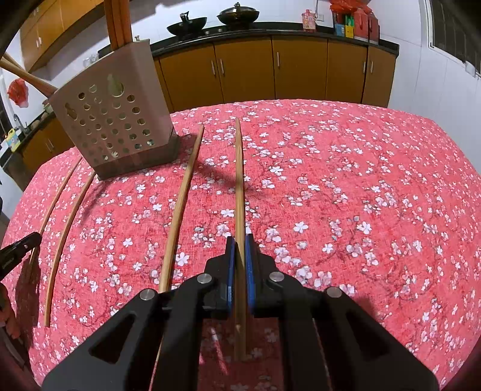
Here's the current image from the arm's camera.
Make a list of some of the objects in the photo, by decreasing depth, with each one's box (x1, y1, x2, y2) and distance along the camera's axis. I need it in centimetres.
- brown wooden cabinet: [160, 44, 223, 111]; 103.7 cm
- brown wooden cabinet: [214, 38, 275, 103]; 102.0 cm
- brown wooden cabinet: [272, 37, 327, 100]; 101.3 cm
- brown wooden cabinet: [325, 41, 367, 103]; 95.0 cm

